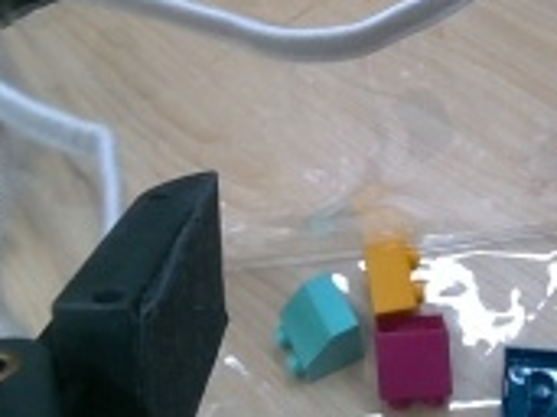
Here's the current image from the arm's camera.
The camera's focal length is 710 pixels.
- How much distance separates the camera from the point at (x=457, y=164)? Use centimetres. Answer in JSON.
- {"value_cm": 39.1}
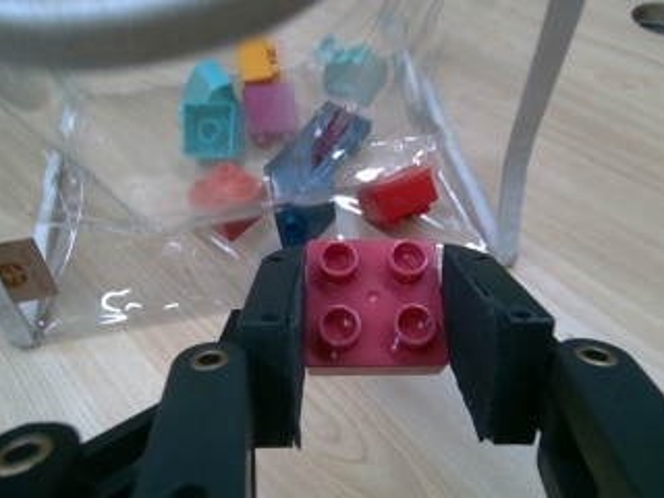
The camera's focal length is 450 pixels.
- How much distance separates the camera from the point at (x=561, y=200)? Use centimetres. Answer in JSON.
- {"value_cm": 25.1}
